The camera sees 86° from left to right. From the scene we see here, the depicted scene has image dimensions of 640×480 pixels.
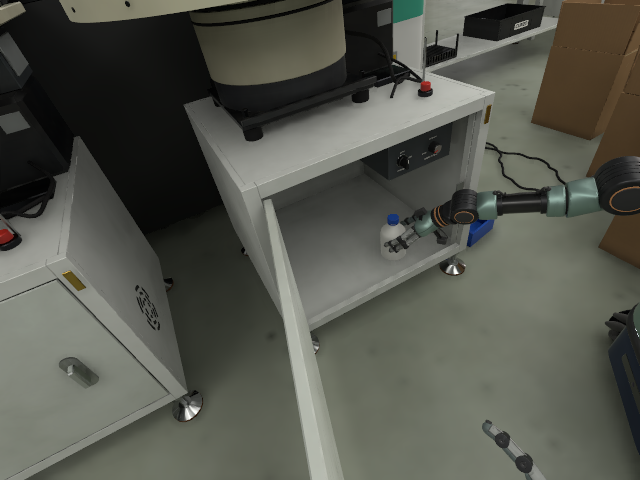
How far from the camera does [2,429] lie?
69.0 centimetres

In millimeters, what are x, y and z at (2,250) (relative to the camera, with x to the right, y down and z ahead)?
(-551, 18, 598)

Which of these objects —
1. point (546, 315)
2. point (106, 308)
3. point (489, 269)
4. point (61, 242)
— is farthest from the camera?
point (489, 269)

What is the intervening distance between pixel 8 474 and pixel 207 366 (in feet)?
1.529

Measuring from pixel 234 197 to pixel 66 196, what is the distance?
340mm

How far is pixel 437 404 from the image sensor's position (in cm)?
86.4

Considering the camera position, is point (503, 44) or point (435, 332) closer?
point (435, 332)

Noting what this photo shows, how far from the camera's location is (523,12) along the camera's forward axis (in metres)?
2.421

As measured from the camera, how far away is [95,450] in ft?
2.962

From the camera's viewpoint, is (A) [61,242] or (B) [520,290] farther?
(B) [520,290]

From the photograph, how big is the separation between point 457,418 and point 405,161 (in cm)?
63.7

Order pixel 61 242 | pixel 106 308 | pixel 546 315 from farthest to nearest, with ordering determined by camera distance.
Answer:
pixel 546 315, pixel 106 308, pixel 61 242

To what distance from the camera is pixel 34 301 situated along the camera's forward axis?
57.8 centimetres

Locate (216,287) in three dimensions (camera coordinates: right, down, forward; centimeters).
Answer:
(-38.3, 17.6, 127.5)

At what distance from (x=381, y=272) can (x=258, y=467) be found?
24.13 inches

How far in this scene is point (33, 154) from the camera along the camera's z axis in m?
0.753

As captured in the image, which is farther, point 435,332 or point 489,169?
point 489,169

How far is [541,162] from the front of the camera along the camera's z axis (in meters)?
1.557

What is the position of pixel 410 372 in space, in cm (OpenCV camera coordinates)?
(24.5, 35.9, 93.4)

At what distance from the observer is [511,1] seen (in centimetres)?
392.9

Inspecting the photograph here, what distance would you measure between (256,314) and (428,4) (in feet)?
16.247

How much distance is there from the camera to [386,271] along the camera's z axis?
42.59 inches

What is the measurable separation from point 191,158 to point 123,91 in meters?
0.317
